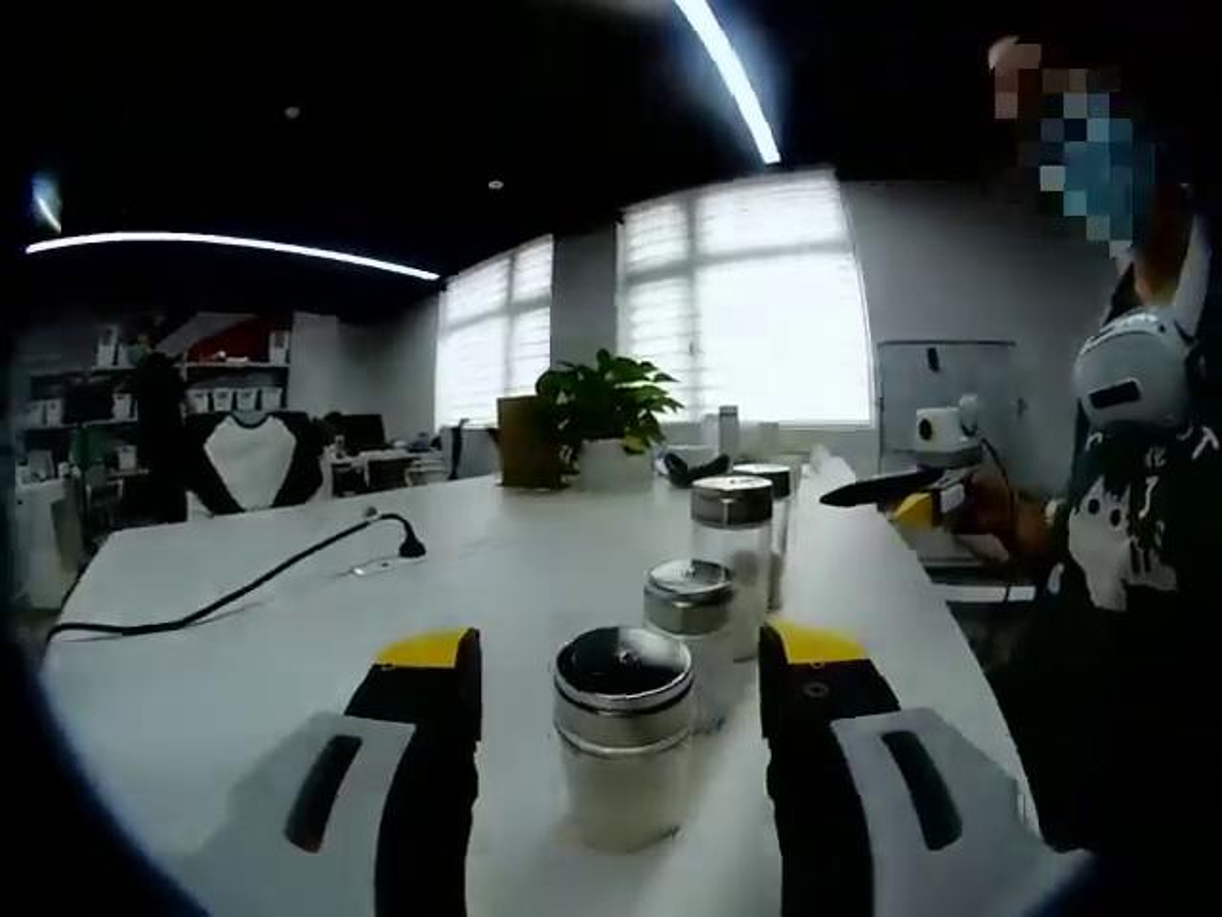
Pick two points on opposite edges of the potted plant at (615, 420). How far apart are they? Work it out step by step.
True size ≈ 33.1 cm
Edge pixels: (557, 439), (676, 401)
Apparent size = sqrt((676 - 557)^2 + (439 - 401)^2) = 125 px
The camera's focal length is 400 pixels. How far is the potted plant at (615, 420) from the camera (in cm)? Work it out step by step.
Distance = focal length * true size / apparent size = 400 * 33.1 / 125 = 105.9 cm
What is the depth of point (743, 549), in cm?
23.5
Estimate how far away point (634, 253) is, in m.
2.853
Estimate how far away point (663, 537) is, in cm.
57.6
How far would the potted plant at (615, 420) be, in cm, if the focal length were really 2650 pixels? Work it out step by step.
Distance = focal length * true size / apparent size = 2650 * 33.1 / 125 = 701.7 cm
